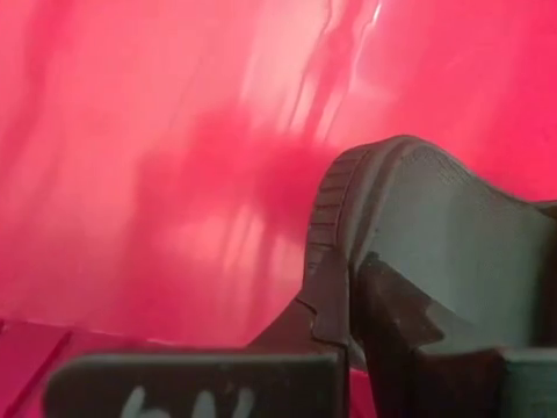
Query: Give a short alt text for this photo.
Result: Gripper by dark footwear on glossy surface
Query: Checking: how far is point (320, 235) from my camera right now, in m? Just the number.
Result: 0.118
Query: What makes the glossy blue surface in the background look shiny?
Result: It's reddish-pink, not blue; light reflects off it.
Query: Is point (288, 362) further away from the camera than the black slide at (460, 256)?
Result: no
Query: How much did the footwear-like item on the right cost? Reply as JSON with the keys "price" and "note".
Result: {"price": null, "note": "The price can't be told from the photo."}
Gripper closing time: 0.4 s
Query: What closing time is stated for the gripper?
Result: 0.4 s
